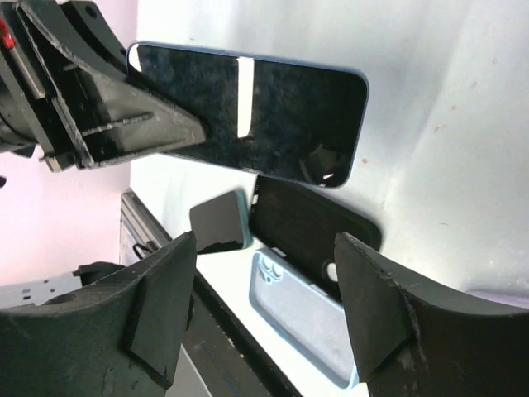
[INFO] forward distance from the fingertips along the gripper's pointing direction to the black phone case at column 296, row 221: 10.0cm
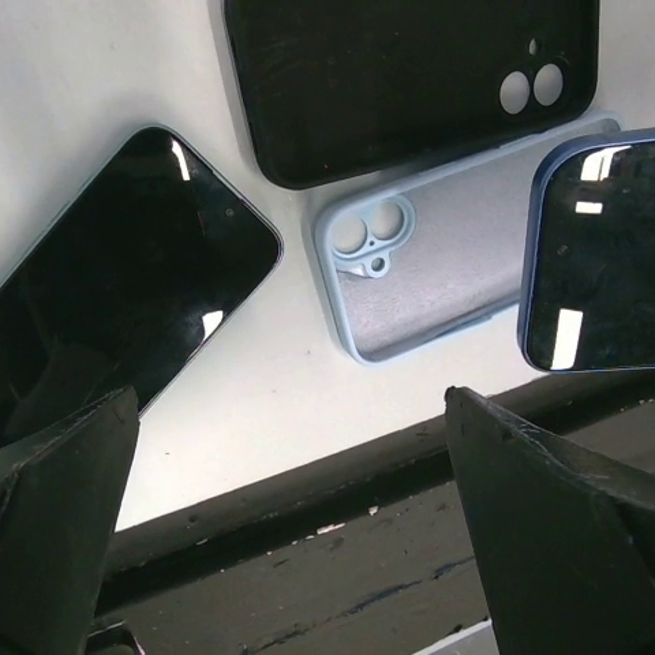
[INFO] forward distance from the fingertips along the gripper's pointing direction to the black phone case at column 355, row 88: 11.9cm
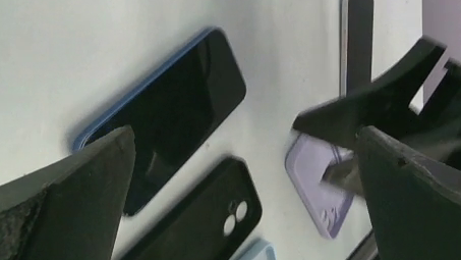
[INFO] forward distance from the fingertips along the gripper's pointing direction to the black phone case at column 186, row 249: 1.5cm
